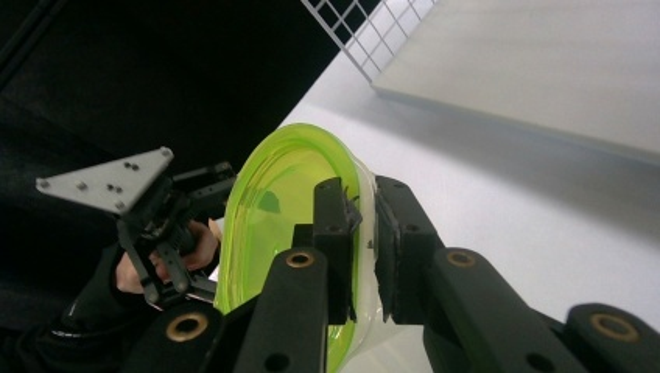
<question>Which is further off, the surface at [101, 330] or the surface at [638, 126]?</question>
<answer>surface at [101, 330]</answer>
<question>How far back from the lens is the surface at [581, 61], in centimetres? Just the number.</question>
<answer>22.6</answer>
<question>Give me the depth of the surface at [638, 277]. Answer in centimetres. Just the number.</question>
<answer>16.5</answer>
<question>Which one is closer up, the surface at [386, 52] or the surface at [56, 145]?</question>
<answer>surface at [386, 52]</answer>
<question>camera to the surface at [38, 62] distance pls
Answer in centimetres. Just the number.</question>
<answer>87.9</answer>
